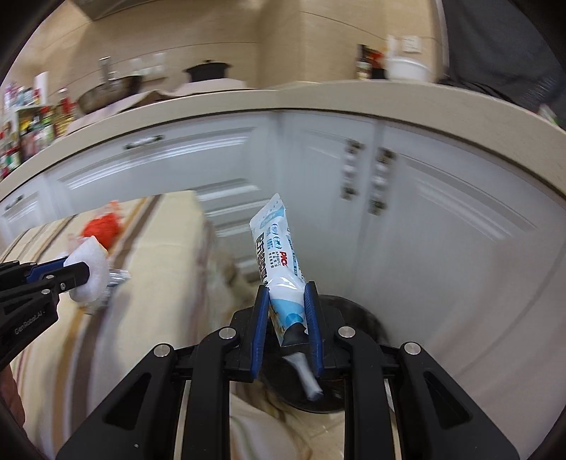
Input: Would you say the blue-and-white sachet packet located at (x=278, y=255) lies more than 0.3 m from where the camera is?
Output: no
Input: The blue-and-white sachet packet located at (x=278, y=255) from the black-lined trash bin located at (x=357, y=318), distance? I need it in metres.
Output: around 0.387 m
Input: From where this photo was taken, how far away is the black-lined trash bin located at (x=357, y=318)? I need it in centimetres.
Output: around 45.2 cm
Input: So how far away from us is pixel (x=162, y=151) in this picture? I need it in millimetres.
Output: around 519 mm
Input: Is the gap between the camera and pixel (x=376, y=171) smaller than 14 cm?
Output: no
